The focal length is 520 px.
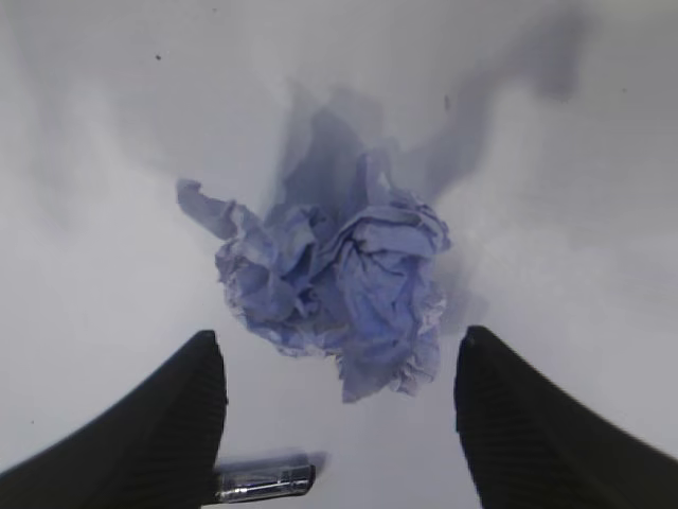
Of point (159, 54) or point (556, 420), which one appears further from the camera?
point (159, 54)

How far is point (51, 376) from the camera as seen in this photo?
19.2 cm

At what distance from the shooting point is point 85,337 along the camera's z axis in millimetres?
185

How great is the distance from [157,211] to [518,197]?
11.3 cm

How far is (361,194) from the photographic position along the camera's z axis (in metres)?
0.147

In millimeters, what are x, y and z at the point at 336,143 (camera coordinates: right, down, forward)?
(-1, -27, 155)

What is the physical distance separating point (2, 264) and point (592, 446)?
0.596ft

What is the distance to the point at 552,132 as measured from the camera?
151mm

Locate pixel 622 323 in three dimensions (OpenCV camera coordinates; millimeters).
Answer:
(92, 30, 172)

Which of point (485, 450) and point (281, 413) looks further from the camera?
point (281, 413)

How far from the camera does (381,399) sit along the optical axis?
0.615 ft

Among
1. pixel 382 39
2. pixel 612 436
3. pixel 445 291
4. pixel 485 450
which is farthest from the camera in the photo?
pixel 445 291

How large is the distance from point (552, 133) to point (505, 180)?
0.060 ft

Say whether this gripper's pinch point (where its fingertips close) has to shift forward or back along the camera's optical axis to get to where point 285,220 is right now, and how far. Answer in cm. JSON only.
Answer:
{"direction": "forward", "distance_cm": 2.3}

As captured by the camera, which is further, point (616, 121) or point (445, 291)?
point (445, 291)

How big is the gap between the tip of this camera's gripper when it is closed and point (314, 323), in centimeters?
1.4

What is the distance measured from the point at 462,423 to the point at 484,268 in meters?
0.066

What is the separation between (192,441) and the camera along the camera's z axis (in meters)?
0.096

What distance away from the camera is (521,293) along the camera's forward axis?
6.70 inches

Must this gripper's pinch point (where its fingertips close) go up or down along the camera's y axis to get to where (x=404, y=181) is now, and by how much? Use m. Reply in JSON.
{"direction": "up", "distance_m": 0.041}

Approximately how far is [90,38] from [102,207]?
0.165 feet

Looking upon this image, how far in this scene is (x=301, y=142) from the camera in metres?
0.155

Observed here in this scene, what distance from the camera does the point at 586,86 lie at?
0.146m

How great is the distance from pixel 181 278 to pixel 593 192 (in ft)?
0.436

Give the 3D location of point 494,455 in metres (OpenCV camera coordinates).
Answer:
(0.027, 0.040, 0.094)

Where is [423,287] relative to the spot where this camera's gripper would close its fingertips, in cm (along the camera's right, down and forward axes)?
(2.1, -1.2, 0.4)

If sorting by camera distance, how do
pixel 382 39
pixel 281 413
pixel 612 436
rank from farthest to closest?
pixel 281 413
pixel 382 39
pixel 612 436
